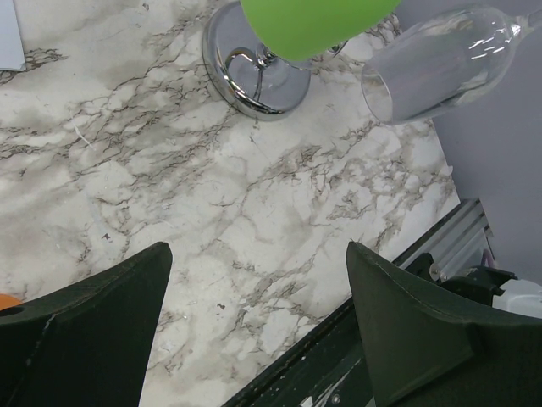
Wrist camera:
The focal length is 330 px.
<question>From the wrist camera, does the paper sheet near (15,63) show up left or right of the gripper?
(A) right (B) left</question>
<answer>(B) left</answer>
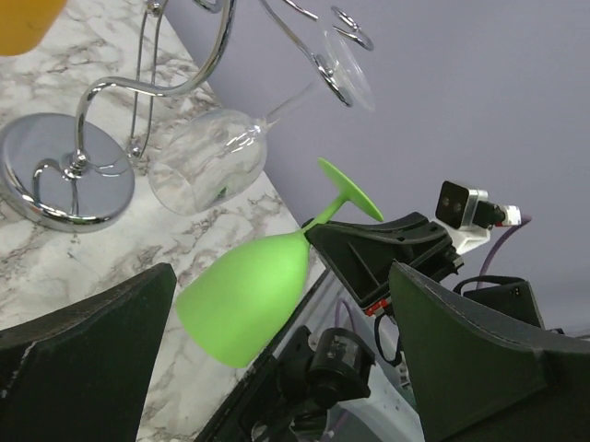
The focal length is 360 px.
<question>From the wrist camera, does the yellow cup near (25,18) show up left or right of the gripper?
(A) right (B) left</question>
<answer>(B) left</answer>
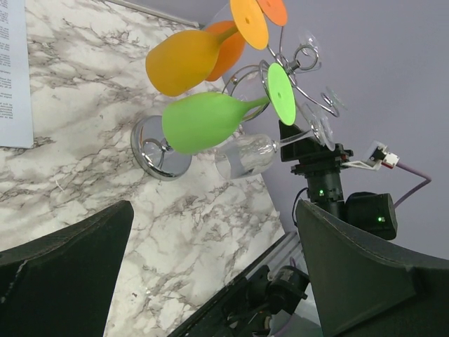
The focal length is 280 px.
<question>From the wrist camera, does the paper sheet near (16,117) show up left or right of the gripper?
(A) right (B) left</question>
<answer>(B) left</answer>
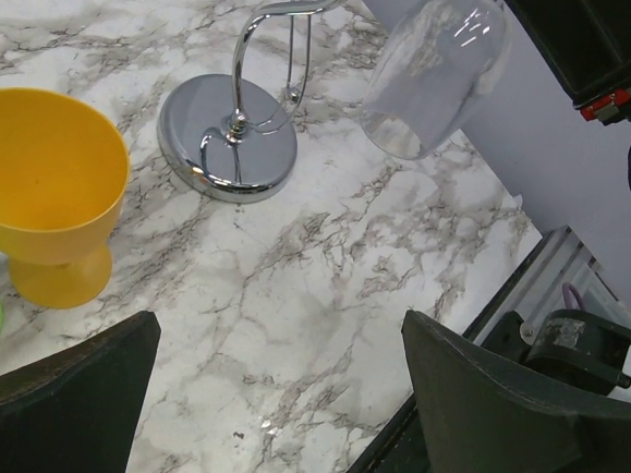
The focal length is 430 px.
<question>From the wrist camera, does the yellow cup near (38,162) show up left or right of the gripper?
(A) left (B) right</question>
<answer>(A) left</answer>
